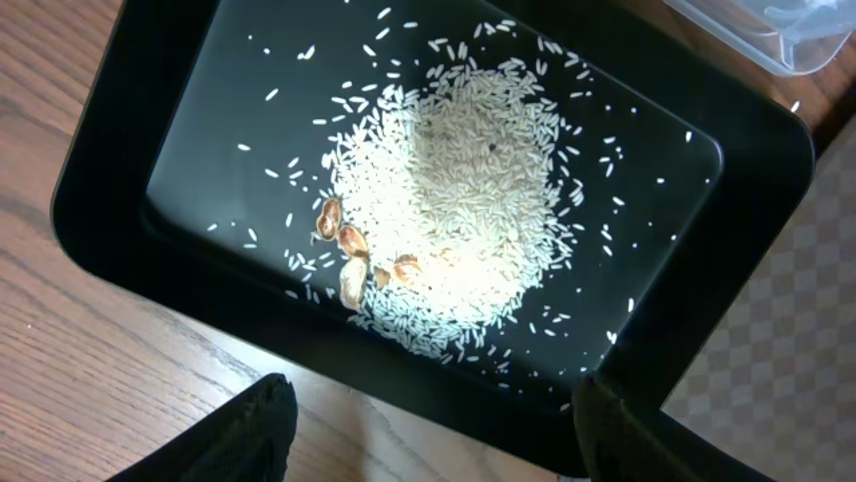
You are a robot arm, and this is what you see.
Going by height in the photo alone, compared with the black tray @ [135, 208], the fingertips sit lower.
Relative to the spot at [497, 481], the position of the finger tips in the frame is higher.
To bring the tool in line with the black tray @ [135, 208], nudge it left.
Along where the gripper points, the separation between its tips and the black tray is 11.8 centimeters.
